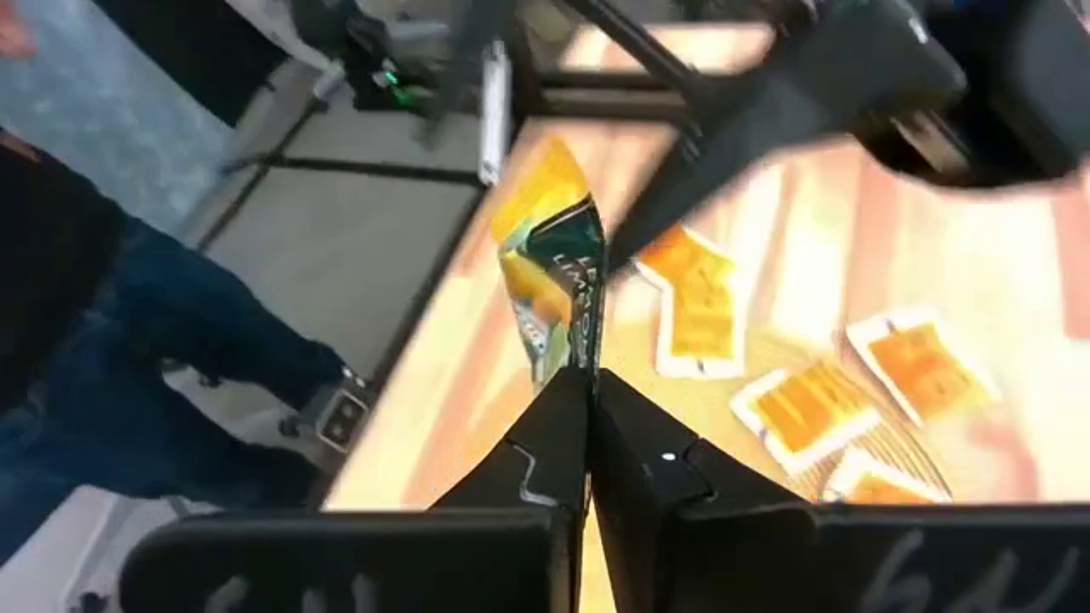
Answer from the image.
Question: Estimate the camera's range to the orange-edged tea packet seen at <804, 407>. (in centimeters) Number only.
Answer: 40.9

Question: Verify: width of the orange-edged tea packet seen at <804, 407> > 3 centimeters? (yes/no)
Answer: yes

